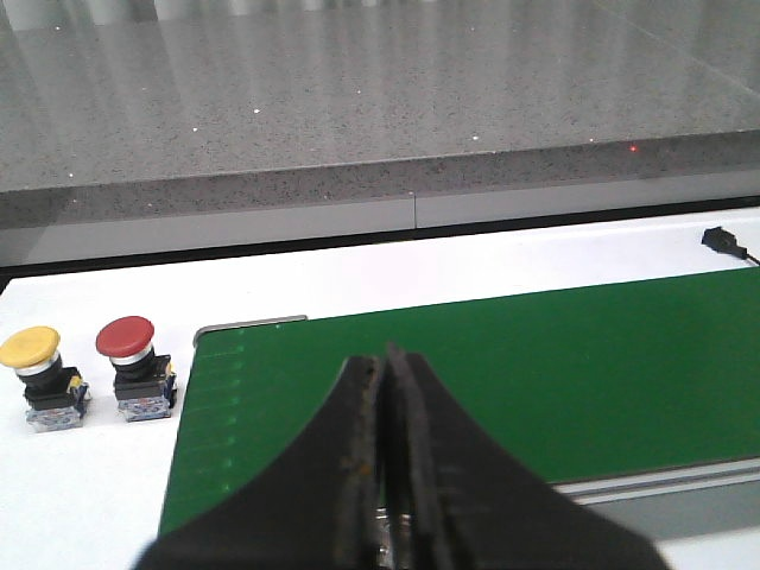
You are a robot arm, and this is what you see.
> For a two-finger grasp, how wide is the red button near (127, 335) (centimetres)? No need to be exact. Don't use digits.
four centimetres
> what's the real distance the yellow button near (30, 347) to the red button near (127, 335)
[centimetres] No need to be exact. Don't use digits.
six centimetres
> Depth estimate for the red button near (127, 335), please. [centimetres] No need to be exact. Don't use digits.
forty-one centimetres
